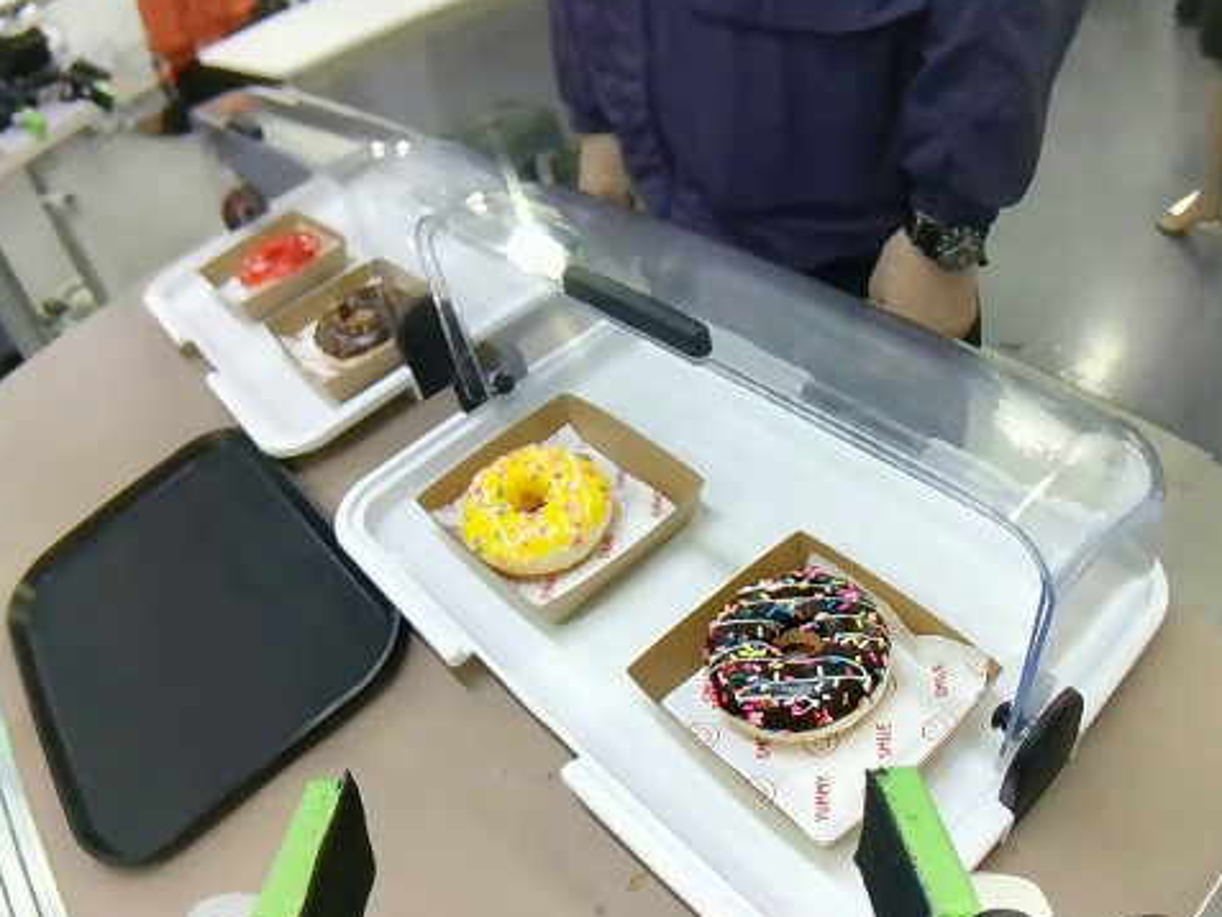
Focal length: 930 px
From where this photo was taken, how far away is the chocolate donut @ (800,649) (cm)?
around 44 cm
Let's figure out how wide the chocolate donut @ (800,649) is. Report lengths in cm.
around 9 cm
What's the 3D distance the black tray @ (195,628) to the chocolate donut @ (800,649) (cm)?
around 41 cm
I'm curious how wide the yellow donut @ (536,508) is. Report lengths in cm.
around 9 cm
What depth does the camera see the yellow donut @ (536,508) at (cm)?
around 57 cm
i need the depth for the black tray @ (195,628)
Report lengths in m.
around 0.58 m
